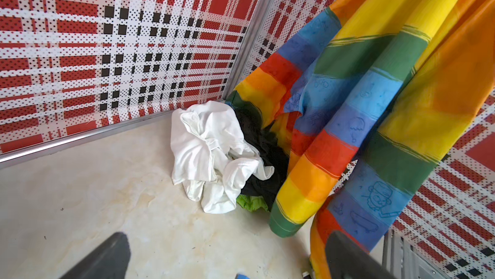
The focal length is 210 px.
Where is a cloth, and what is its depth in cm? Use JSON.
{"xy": [385, 75], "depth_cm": 26.3}
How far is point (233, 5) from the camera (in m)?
0.65
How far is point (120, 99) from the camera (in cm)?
57.3
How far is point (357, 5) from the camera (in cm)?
34.2
